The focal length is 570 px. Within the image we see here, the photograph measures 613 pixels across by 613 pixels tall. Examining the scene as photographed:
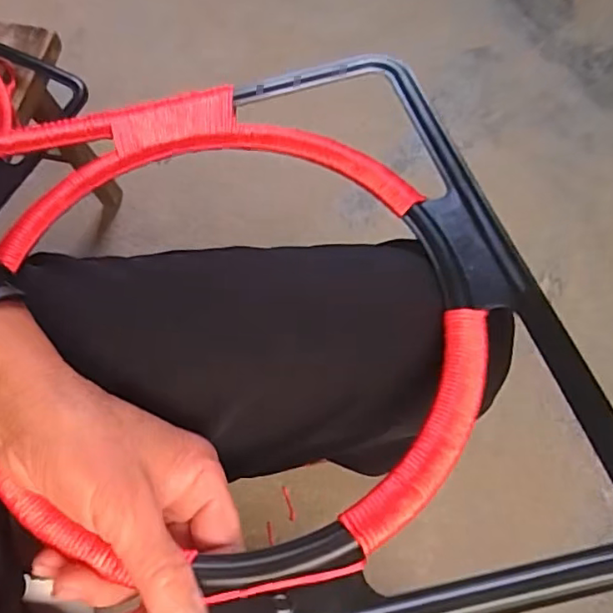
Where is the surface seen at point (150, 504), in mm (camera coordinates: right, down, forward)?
(-64, 80, 221)

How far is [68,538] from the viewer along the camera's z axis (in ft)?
0.786

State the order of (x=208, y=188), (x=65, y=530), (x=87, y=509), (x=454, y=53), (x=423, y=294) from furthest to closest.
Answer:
(x=454, y=53) → (x=208, y=188) → (x=423, y=294) → (x=65, y=530) → (x=87, y=509)

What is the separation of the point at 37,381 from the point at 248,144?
0.210m

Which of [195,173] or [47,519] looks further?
[195,173]

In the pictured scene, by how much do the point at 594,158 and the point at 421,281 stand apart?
2.982ft

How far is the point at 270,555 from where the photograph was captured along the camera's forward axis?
24.4cm

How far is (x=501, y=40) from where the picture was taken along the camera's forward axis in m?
1.174

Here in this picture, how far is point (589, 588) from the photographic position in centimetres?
24.5

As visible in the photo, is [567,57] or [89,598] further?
[567,57]

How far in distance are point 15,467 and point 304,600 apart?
0.135 metres

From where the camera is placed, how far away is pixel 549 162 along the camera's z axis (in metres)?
1.065

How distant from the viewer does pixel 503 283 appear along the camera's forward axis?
311mm

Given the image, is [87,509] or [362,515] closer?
[87,509]

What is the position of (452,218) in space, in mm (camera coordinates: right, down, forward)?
(77, -49, 333)

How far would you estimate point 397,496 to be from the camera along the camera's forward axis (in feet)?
0.843

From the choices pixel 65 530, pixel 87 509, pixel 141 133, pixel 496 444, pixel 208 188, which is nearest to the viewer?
pixel 87 509

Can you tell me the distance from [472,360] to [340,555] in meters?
0.110

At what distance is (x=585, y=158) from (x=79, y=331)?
1.028 m

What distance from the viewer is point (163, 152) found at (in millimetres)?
363

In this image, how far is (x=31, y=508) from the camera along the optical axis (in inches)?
9.58

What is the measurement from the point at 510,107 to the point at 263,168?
0.485 metres

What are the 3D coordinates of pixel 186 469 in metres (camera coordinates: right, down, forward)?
(-0.055, 0.073, 0.248)
